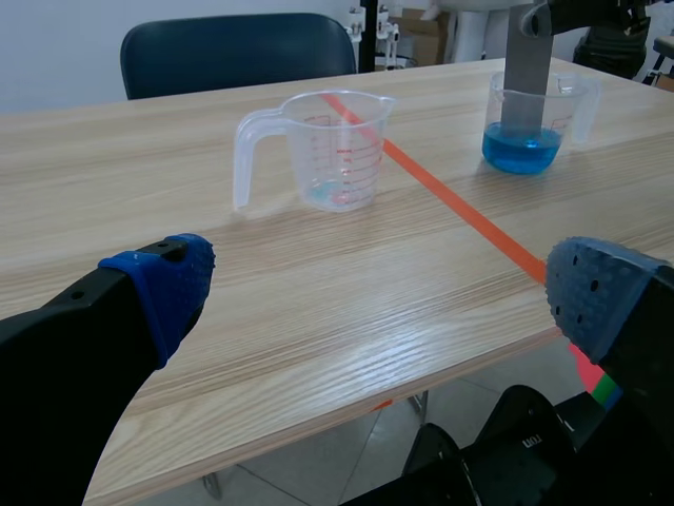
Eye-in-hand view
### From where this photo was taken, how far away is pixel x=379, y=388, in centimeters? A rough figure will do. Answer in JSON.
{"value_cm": 23}

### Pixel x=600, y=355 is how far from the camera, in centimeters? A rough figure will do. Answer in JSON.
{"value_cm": 9}

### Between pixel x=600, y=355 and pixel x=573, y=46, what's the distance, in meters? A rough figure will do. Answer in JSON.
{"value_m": 2.89}

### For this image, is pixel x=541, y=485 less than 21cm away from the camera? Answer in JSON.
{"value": false}

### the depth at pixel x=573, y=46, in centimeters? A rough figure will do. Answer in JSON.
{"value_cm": 235}

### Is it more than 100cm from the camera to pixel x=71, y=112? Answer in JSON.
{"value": false}

